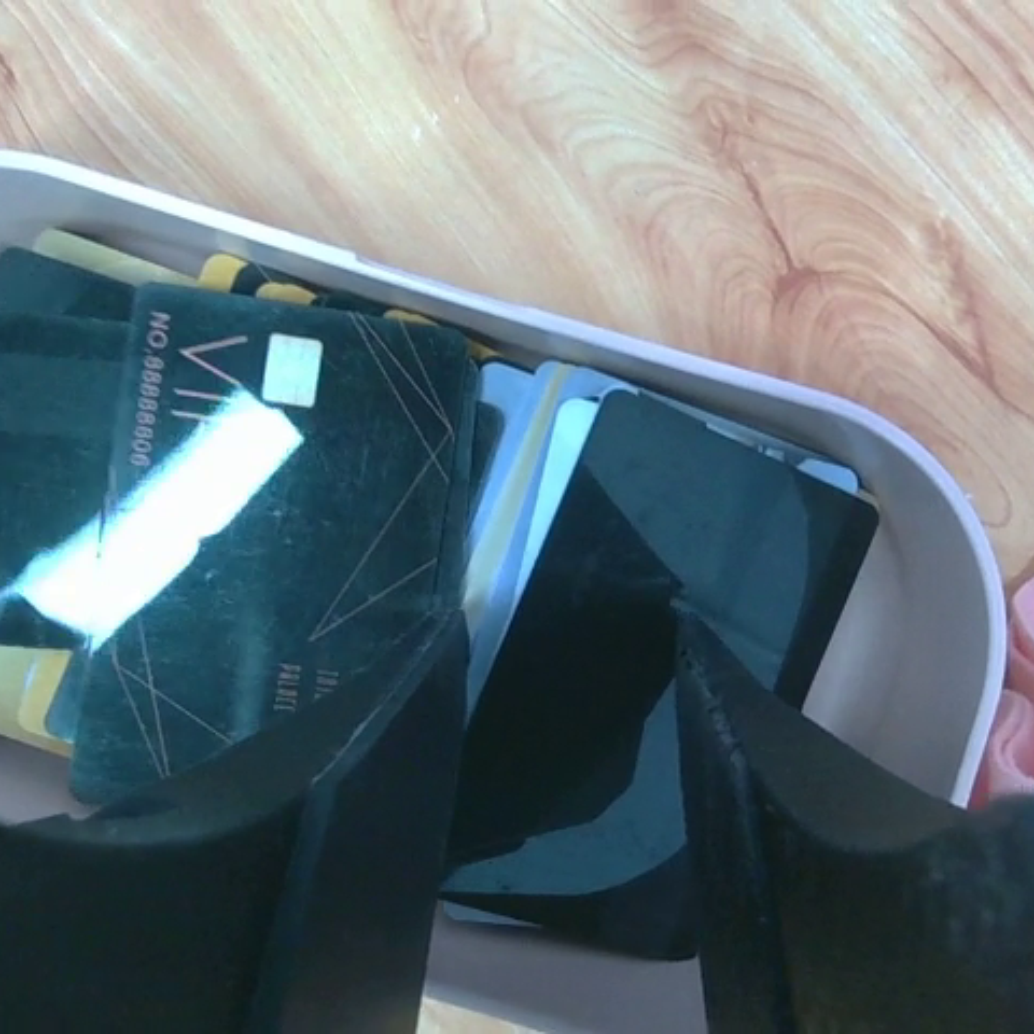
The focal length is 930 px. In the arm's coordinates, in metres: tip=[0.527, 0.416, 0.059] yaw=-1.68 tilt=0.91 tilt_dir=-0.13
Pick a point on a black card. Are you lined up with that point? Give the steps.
Black card: at (694, 526)
Where the gripper would land if lowered straight down: (563, 633)
Gap right in the image: about 0.020 m
Gap up in the image: about 0.017 m
Image right, in the arm's axes = (cos(yaw), sin(yaw)) = (cos(-1.68), sin(-1.68)) = (-0.109, -0.994)
Image up, in the arm's axes = (-sin(yaw), cos(yaw)) = (0.994, -0.109)
Move = gap right * image right + gap up * image up = 0.020 * (-0.109, -0.994) + 0.017 * (0.994, -0.109) = (0.015, -0.022) m
Goal = tip + move = (0.527, 0.416) + (0.015, -0.022) = (0.542, 0.394) m
Distance to move = sqrt(0.015^2 + (-0.022)^2) = 0.027 m
Lined up (within 0.02 m)? 0.027 >= 0.02, so no
